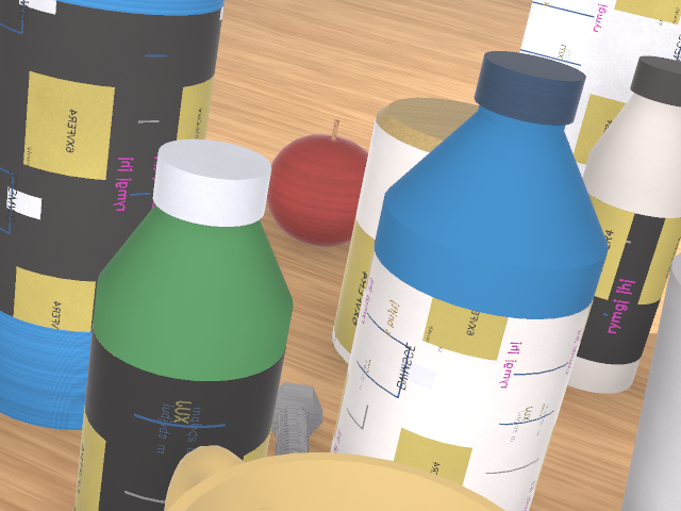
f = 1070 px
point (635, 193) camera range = 43.9cm
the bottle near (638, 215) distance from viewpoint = 44.2cm
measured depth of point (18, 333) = 36.4cm
